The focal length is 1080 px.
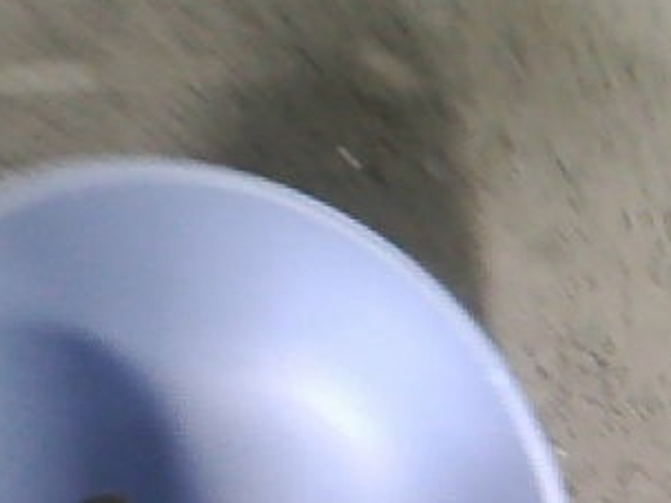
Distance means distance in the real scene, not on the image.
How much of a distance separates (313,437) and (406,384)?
1.17 inches

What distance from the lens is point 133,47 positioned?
0.901 ft

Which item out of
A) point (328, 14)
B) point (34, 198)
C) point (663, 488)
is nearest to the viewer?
point (34, 198)

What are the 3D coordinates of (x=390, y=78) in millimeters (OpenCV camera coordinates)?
(13, -42, 261)

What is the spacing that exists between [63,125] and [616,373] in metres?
0.148

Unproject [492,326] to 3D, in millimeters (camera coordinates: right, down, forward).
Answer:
(37, 18, 251)

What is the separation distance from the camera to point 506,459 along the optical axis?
0.190 m

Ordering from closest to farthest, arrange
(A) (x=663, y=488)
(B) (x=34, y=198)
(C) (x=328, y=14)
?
(B) (x=34, y=198) < (A) (x=663, y=488) < (C) (x=328, y=14)

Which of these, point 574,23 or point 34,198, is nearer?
point 34,198

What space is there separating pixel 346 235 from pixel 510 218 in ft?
0.259

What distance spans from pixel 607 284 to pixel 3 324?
132 mm

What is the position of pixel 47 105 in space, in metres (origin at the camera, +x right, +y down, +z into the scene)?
(-0.071, -0.036, 0.278)

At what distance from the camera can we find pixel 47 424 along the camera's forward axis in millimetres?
249

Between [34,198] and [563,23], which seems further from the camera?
[563,23]

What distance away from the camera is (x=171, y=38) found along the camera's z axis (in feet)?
0.895

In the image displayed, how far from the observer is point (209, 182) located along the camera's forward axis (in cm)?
18.9

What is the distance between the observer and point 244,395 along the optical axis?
24.9cm

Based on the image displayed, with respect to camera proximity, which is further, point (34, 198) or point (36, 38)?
point (36, 38)

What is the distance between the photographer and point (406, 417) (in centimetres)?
23.5

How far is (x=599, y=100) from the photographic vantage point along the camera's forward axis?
0.251 m

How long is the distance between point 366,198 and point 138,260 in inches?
2.46

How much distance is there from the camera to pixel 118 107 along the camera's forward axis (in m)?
0.274

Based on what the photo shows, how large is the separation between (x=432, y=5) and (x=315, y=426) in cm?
10.4
